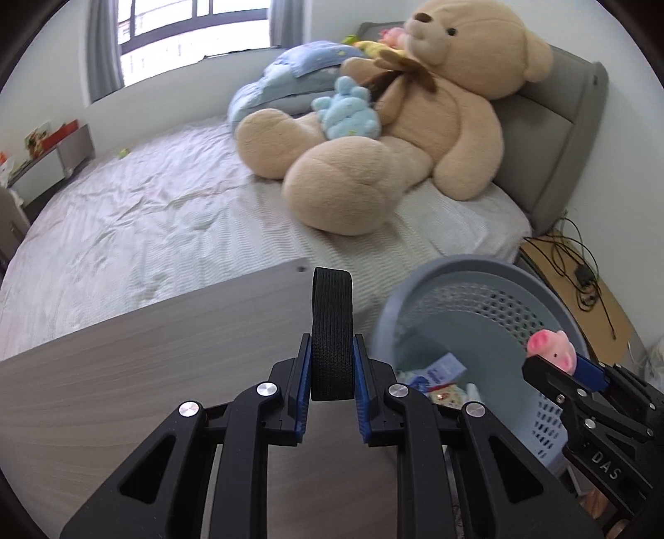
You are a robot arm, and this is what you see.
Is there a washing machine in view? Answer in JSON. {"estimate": false}
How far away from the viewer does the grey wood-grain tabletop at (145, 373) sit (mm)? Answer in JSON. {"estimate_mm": 183}
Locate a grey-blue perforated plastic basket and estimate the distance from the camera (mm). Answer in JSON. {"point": [477, 274], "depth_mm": 271}
